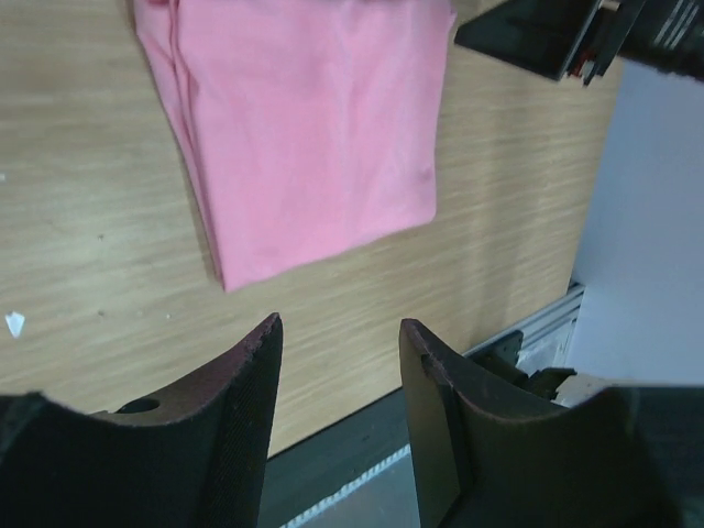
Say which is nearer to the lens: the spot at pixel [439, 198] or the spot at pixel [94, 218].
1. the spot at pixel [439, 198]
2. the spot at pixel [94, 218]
2.
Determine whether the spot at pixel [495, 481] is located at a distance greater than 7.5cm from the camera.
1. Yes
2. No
2.
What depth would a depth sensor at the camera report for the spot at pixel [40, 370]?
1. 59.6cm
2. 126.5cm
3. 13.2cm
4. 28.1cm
4.
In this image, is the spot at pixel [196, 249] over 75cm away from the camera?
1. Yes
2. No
2.
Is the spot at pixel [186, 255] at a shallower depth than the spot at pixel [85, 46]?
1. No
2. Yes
1.
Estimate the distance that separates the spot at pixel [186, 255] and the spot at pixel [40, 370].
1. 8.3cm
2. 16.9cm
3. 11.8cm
3.
